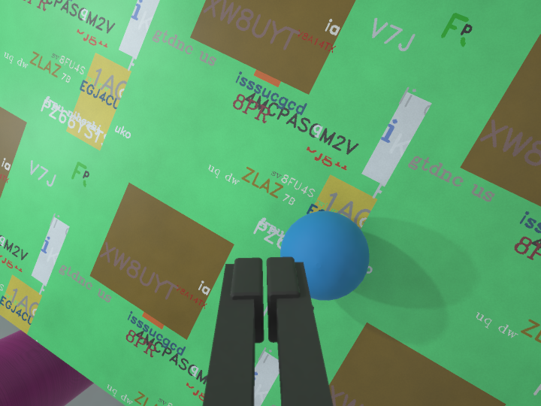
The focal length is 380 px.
Which is further into the scene, the ball located at (327,253) or the point at (418,319)? -> The point at (418,319).
What's the distance from my viewpoint to the point at (457,269)? -> 8.5 inches.
How far back from the lens is the point at (15,221)? -> 11.5 inches.
How long would a straight line from the ball located at (327,253) to the point at (531,201) be? -> 4.6 inches.
Does the gap between the lens and the point at (343,155) exceed 17 inches? Return a boolean. -> False
Camera distance of the point at (531,201)? -> 8.0 inches.
Tell me how far into the scene the point at (463,132) sits, measured from the camera. -> 8.2 inches.
